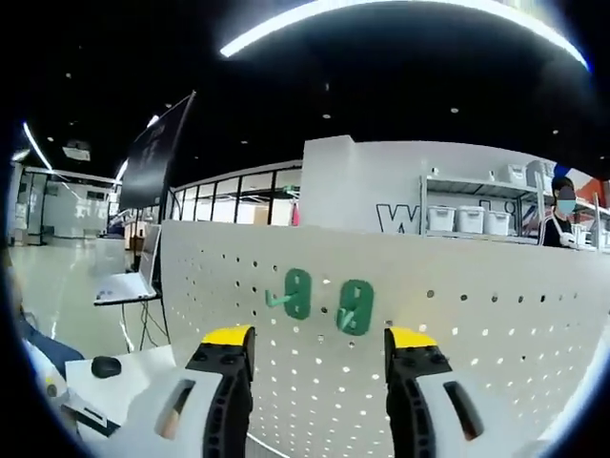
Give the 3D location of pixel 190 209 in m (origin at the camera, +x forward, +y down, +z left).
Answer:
(4.852, -0.708, 3.556)

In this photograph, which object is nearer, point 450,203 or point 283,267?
point 283,267

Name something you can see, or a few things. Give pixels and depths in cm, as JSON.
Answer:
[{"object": "pegboard", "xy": [457, 324], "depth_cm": 10.6}]

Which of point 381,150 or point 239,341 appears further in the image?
point 381,150

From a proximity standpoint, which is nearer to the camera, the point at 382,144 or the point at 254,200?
the point at 382,144

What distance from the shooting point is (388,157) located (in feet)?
8.215

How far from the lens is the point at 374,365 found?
13.2cm

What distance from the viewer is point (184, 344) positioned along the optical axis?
281 millimetres

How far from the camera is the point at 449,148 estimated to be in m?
2.096

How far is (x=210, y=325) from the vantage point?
0.753 feet

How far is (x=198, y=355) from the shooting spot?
0.064 meters

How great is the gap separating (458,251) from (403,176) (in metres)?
2.647

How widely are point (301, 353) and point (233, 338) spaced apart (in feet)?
0.327

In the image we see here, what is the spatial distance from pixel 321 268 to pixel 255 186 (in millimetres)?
4204

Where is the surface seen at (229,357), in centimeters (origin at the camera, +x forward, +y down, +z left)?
(6.8, 5.2, 3.7)

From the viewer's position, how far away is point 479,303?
0.326ft

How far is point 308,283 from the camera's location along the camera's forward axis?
6.34 inches

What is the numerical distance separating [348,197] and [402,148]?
3.456 feet
